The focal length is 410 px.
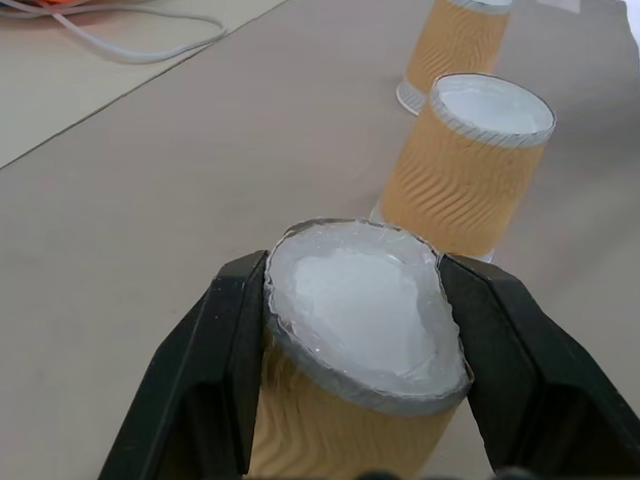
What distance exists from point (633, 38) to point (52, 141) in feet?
2.150

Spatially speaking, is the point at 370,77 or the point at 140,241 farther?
the point at 370,77

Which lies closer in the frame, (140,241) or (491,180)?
(491,180)

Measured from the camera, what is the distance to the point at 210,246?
198 millimetres

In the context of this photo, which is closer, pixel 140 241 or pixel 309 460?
pixel 309 460

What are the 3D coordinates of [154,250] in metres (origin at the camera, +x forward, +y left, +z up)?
(0.192, 0.079, -0.005)

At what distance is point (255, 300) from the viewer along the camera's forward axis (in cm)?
8.3

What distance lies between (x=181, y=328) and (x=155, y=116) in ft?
0.776

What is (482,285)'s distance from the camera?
7.9 cm

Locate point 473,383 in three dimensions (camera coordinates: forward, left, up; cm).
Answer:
(7.8, -3.0, -2.8)

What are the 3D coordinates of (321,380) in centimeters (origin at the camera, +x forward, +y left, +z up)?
(7.6, 0.0, -2.7)

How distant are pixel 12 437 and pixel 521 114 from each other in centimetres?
21.5

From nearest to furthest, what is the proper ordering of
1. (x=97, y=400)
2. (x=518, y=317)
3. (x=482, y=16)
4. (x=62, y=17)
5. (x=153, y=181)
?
(x=518, y=317) → (x=97, y=400) → (x=153, y=181) → (x=482, y=16) → (x=62, y=17)

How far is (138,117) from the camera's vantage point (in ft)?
0.864

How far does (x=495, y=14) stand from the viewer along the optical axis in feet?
0.853

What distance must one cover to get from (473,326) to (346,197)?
162 mm

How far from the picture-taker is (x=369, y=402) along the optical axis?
0.245 ft

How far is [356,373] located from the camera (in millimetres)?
75

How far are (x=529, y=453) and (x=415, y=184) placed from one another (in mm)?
126

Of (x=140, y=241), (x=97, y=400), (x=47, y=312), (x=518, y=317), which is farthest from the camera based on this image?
(x=140, y=241)

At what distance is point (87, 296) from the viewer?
0.560 feet

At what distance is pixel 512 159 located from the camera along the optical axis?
15.9 centimetres

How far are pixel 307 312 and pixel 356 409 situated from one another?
2.2 cm
